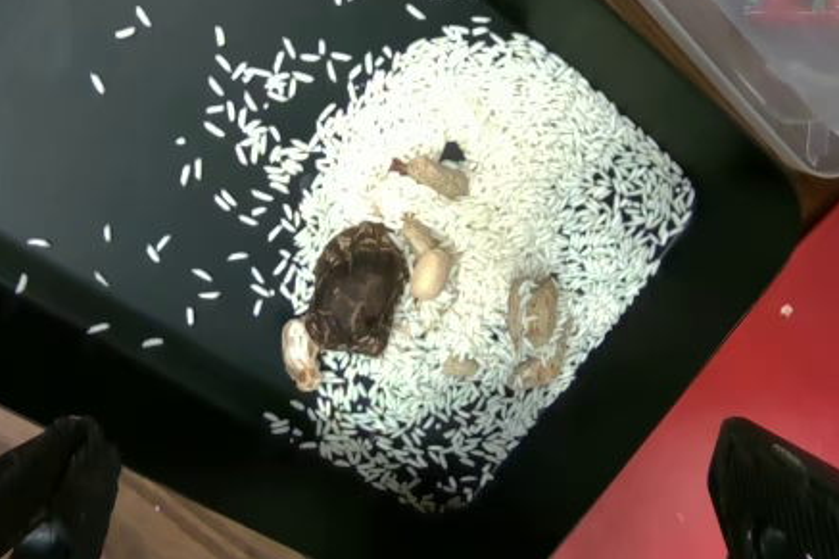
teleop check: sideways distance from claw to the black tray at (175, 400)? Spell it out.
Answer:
Three inches left.
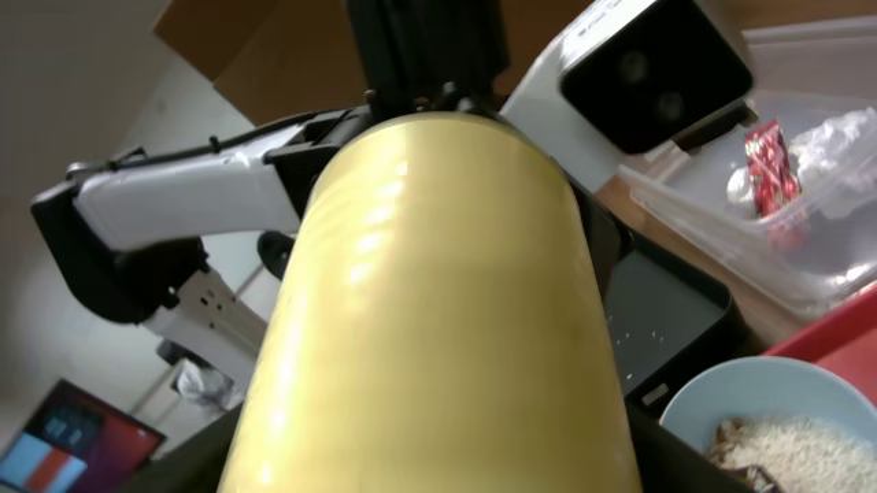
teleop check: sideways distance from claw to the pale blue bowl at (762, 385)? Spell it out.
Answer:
Eight inches right.
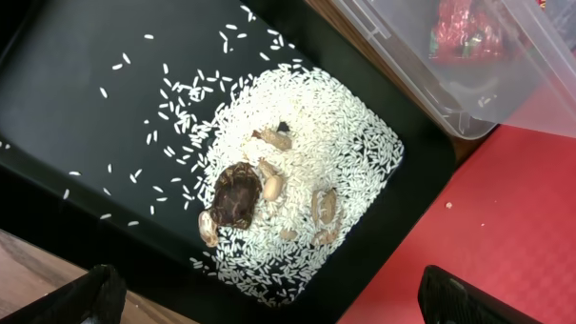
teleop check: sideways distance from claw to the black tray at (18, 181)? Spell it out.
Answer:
Six inches left.
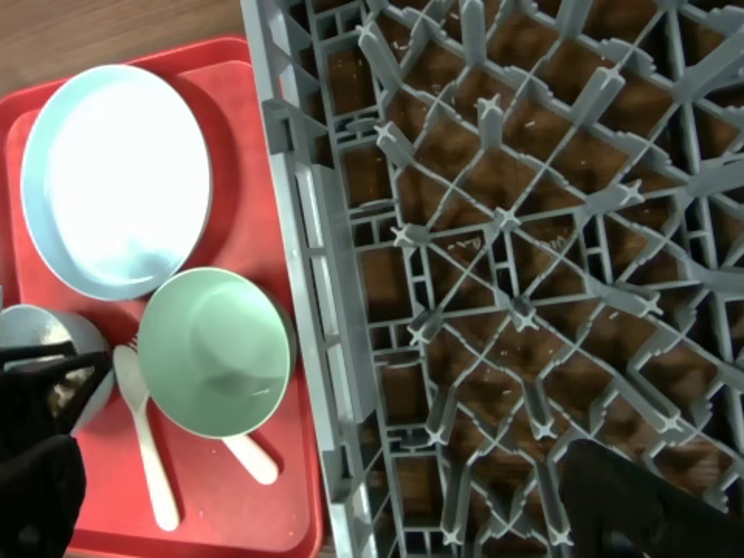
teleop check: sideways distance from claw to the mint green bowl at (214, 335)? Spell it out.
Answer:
Three inches left.
